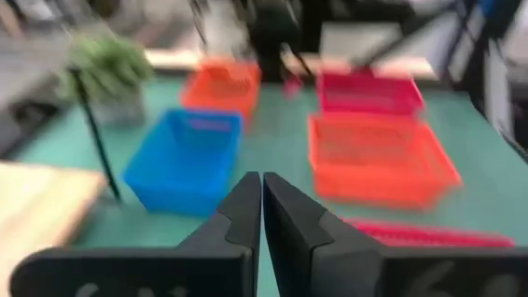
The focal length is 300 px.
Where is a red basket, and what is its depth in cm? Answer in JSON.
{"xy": [360, 91], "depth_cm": 53.6}
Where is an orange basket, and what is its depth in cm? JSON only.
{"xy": [379, 160], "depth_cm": 41.8}
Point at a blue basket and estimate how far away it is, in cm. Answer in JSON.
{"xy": [178, 170], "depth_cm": 41.4}
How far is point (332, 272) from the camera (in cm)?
4.9
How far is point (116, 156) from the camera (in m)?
0.44
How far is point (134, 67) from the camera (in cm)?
46.6
